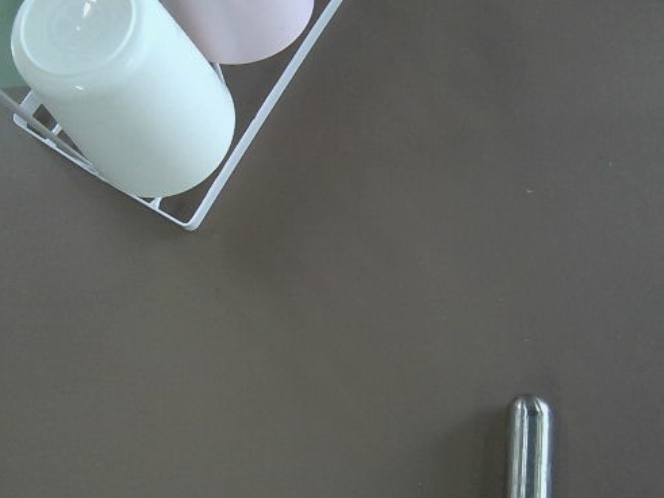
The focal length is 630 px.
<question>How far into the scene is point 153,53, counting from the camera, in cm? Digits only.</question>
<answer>23.3</answer>
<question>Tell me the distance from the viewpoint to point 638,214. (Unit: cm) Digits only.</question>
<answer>37.6</answer>
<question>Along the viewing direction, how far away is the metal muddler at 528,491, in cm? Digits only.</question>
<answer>33.1</answer>
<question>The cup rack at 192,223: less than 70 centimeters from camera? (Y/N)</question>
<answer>Y.</answer>
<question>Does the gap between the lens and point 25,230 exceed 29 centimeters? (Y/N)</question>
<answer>Y.</answer>
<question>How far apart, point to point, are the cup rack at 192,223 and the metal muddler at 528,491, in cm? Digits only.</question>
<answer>24.0</answer>
